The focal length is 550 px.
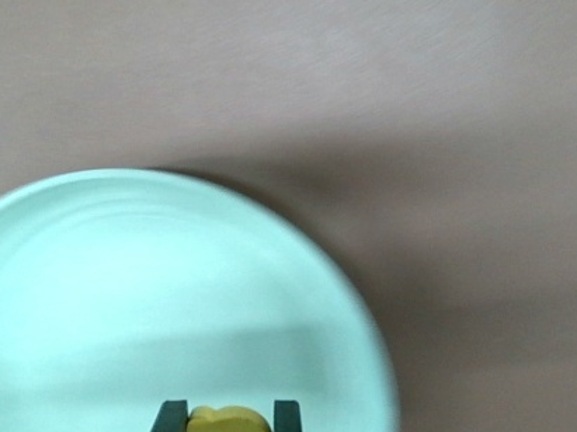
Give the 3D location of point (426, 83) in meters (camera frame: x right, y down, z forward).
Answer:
(0.050, -0.048, 0.201)

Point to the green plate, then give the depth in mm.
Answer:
(62, 305), 220 mm

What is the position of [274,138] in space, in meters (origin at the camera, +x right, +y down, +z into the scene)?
(-0.006, -0.030, 0.208)

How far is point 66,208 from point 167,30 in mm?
78

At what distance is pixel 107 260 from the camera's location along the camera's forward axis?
0.704 ft

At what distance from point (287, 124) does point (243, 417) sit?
0.355ft

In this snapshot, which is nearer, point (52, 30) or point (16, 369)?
point (52, 30)

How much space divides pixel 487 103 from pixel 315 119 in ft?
0.21

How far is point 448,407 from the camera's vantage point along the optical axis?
22.6 cm

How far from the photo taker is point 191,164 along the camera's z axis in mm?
213

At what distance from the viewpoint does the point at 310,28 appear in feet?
0.66

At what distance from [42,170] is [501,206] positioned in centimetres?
18.1

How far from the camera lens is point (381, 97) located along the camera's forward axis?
203 mm

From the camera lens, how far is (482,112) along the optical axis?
0.20 metres

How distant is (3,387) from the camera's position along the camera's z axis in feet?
0.74

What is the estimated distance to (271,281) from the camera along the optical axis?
8.28 inches
